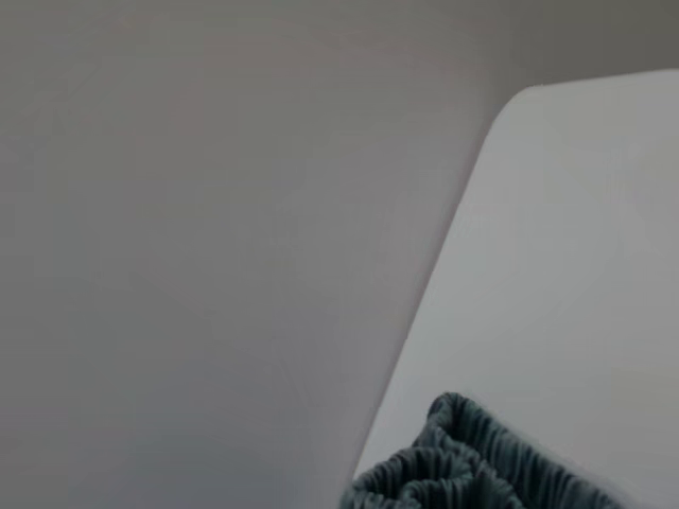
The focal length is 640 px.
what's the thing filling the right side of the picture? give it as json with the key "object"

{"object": "flat white surface with a rounded corner"}

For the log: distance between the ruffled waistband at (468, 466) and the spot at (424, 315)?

12.9 centimeters

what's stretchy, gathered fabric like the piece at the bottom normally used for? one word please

clothing

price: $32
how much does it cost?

it costs $32.

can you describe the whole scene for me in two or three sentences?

it's a dim, mostly plain view with a grey surface on the left and a flat white surface with a rounded corner on the right. a bunched-up piece of dark grey-green fabric with a gathered, ruffled edge pokes in at the bottom.

